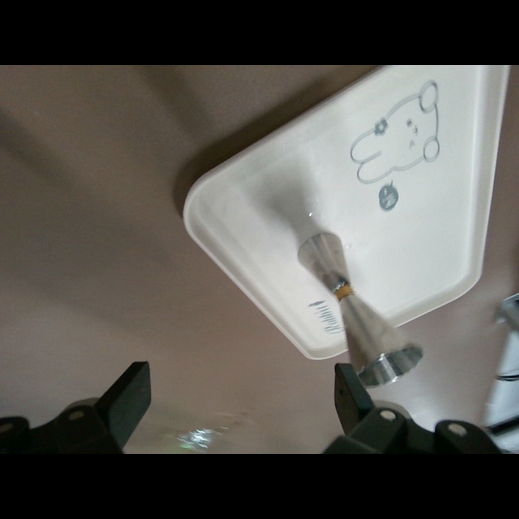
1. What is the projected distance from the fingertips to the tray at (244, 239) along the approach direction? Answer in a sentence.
Projected onto the approach axis, the distance from the fingertips to the tray at (244, 239) comes to 9.0 centimeters.
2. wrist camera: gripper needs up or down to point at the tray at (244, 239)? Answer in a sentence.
Going by the hand-eye camera, the hand must shift toward the tray at (244, 239) up.
